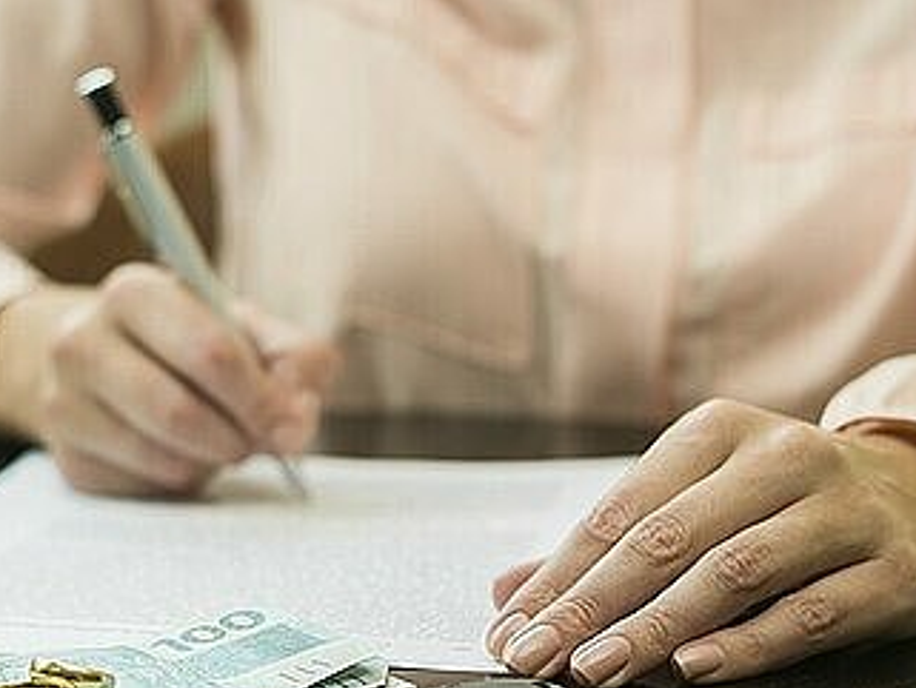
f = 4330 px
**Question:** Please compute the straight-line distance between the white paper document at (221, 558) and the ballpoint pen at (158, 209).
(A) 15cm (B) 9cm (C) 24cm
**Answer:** (A) 15cm

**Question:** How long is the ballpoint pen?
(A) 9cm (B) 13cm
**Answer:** (B) 13cm

